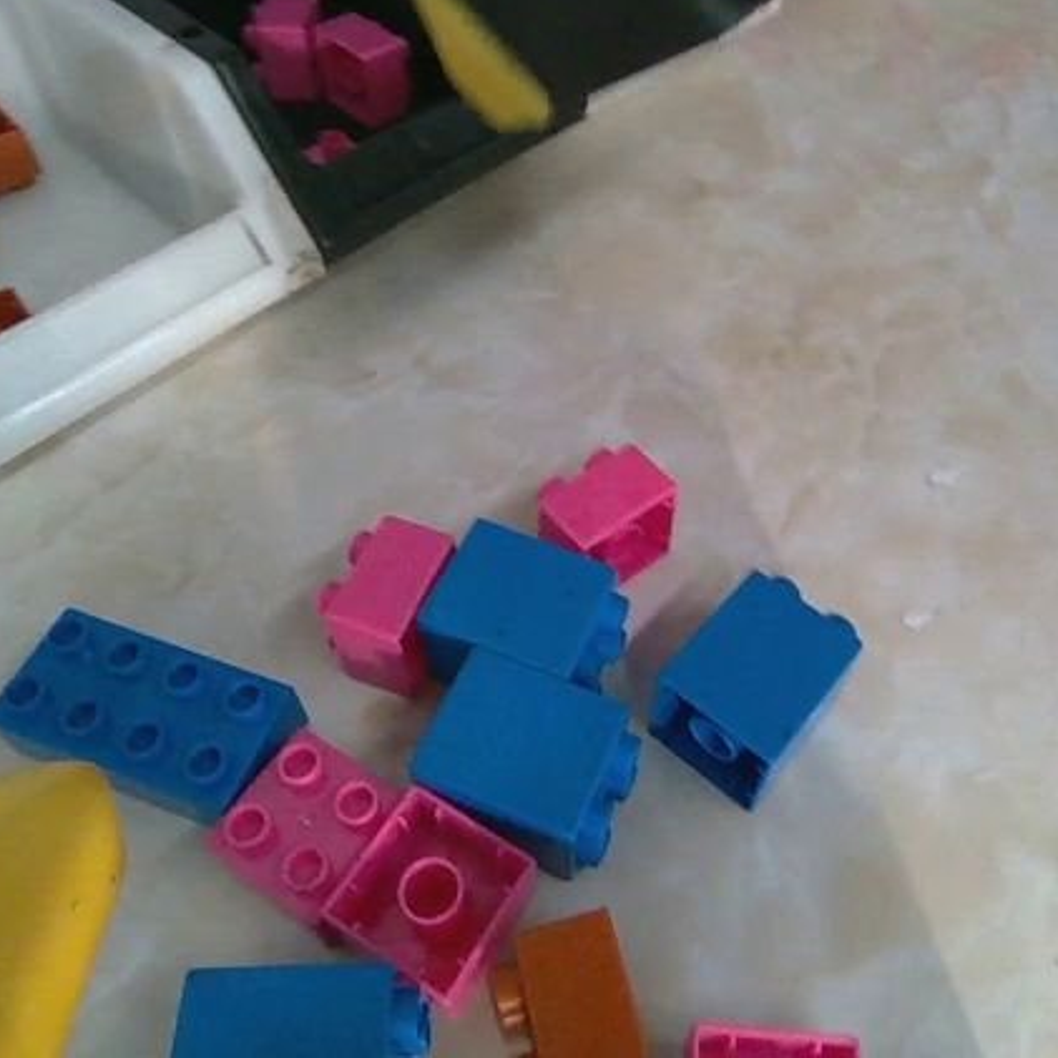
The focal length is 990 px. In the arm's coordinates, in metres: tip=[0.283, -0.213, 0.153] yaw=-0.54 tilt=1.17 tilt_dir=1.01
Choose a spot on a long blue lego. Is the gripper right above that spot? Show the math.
Long blue lego: pixel (335, 1008)
Where the gripper would land: (582, 1048)
Gap right in the image ≈ -0.044 m
Gap up in the image ≈ 0.006 m
Image right, in the arm's axes = (cos(yaw), sin(yaw)) = (cos(-0.54), sin(-0.54)) = (0.858, -0.514)
Image up, in the arm's axes = (-sin(yaw), cos(yaw)) = (0.514, 0.858)
Move = gap right × image right + gap up × image up = -0.044 × (0.858, -0.514) + 0.006 × (0.514, 0.858) = (-0.035, 0.028) m
New position = tip + move = (0.283, -0.213) + (-0.035, 0.028) = (0.248, -0.185) m
Distance to move = √((-0.035)² + 0.028²) = 0.045 m
Lined up (within 0.02 m)? 0.045 ≥ 0.02, so no
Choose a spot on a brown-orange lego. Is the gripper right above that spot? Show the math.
Brown-orange lego: pixel (564, 996)
Where the gripper would land: (582, 1048)
Gap right in the image ≈ -0.003 m
Gap up in the image ≈ 0.009 m
Image right, in the arm's axes = (cos(yaw), sin(yaw)) = (cos(-0.54), sin(-0.54)) = (0.858, -0.514)
Image up, in the arm's axes = (-sin(yaw), cos(yaw)) = (0.514, 0.858)
Move = gap right × image right + gap up × image up = -0.003 × (0.858, -0.514) + 0.009 × (0.514, 0.858) = (0.002, 0.009) m
New position = tip + move = (0.283, -0.213) + (0.002, 0.009) = (0.285, -0.204) m
Distance to move = √(0.002² + 0.009²) = 0.009 m
Lined up (within 0.02 m)? 0.009 < 0.02, so yes
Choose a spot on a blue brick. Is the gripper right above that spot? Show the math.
Blue brick: pixel (536, 755)
Where the gripper would land: (582, 1048)
Gap right in the image ≈ -0.011 m
Gap up in the image ≈ 0.055 m
Image right, in the arm's axes = (cos(yaw), sin(yaw)) = (cos(-0.54), sin(-0.54)) = (0.858, -0.514)
Image up, in the arm's axes = (-sin(yaw), cos(yaw)) = (0.514, 0.858)
Move = gap right × image right + gap up × image up = -0.011 × (0.858, -0.514) + 0.055 × (0.514, 0.858) = (0.019, 0.053) m
New position = tip + move = (0.283, -0.213) + (0.019, 0.053) = (0.302, -0.160) m
Distance to move = √(0.019² + 0.053²) = 0.056 m
Lined up (within 0.02 m)? 0.056 ≥ 0.02, so no
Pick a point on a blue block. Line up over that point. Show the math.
Blue block: pixel (179, 725)
Where the gripper would land: (582, 1048)
Gap right in the image ≈ -0.093 m
Gap up in the image ≈ 0.066 m
Image right, in the arm's axes = (cos(yaw), sin(yaw)) = (cos(-0.54), sin(-0.54)) = (0.858, -0.514)
Image up, in the arm's axes = (-sin(yaw), cos(yaw)) = (0.514, 0.858)
Move = gap right × image right + gap up × image up = -0.093 × (0.858, -0.514) + 0.066 × (0.514, 0.858) = (-0.046, 0.104) m
New position = tip + move = (0.283, -0.213) + (-0.046, 0.104) = (0.237, -0.109) m
Distance to move = √((-0.046)² + 0.104²) = 0.114 m
Lined up before moving (within 0.02 m)? 0.114 ≥ 0.02, so no
